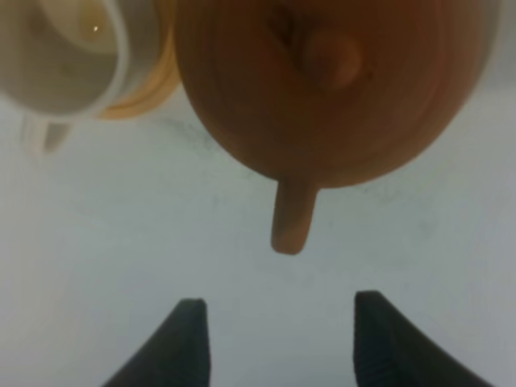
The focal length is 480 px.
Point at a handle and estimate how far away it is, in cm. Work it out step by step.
Pixel: (296, 195)
Edge pixels: (274, 213), (310, 220)
Span in pixels = √((310 − 274)² + (220 − 213)²) = 37 px
Actual span ≈ 1.2 cm
Distance = focal length × actual span / span in pixels = 480 × 1.2 / 37 = 15.6 cm
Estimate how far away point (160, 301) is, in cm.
26.4
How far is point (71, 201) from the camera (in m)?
0.25
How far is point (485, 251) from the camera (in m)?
0.22
